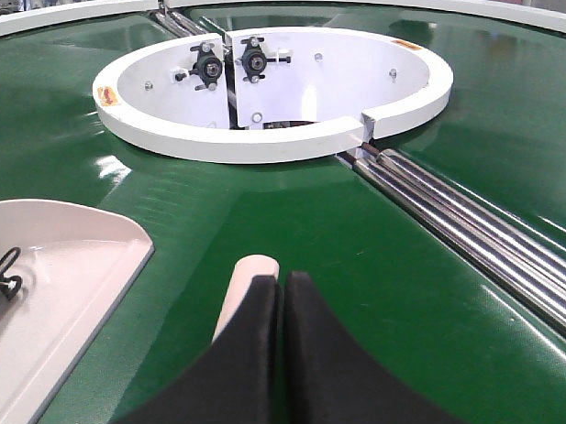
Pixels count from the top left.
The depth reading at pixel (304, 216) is 517 mm.
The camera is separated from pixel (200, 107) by 1044 mm.
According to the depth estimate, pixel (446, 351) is 366 mm from the camera.
